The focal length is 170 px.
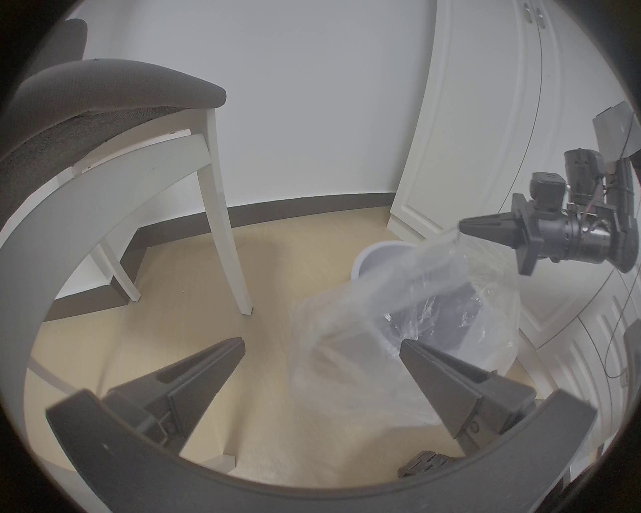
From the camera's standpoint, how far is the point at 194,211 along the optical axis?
551mm

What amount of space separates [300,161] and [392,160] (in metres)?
0.524

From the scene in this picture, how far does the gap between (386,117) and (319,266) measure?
75.2cm

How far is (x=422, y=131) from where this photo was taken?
19.38 inches

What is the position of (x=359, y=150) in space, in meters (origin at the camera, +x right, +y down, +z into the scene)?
(0.182, -0.491, 0.704)

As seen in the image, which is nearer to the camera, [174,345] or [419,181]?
[174,345]

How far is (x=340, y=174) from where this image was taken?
29.26 inches

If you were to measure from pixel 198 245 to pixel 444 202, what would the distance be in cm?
90.6

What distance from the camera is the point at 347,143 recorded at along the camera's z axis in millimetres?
657

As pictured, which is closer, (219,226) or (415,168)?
(219,226)

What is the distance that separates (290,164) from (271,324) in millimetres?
570

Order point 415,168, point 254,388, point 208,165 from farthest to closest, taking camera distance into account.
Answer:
1. point 415,168
2. point 254,388
3. point 208,165

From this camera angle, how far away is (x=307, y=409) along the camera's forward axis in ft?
0.861

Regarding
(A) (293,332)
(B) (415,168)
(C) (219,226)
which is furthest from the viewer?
(B) (415,168)

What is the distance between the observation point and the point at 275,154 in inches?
22.31

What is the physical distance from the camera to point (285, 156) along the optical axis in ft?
1.931

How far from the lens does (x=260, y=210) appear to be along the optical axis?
68.2 cm

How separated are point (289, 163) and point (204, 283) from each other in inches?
20.50

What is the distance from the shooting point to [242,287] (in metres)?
0.345

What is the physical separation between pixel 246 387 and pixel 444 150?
866mm

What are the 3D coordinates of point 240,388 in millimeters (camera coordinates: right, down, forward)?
(-158, 260, 272)

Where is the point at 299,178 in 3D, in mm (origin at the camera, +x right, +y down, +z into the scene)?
(-84, -327, 674)

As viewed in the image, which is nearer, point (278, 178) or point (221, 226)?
point (221, 226)
